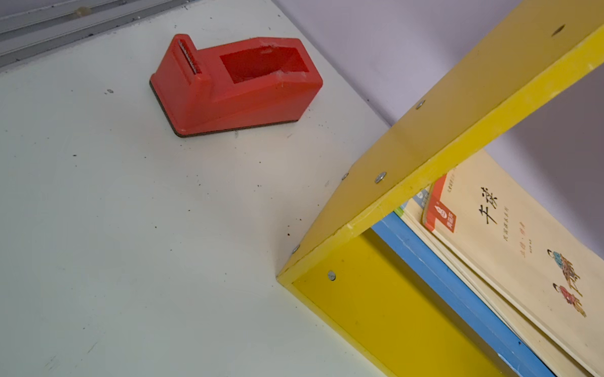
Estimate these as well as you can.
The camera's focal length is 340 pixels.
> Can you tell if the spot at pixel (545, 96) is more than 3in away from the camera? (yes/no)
yes
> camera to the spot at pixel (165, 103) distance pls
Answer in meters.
0.343
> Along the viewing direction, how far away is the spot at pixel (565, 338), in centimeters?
23.7
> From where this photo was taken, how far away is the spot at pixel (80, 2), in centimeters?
40.2
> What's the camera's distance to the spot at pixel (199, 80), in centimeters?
30.5
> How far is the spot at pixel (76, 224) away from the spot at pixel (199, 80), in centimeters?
13.5
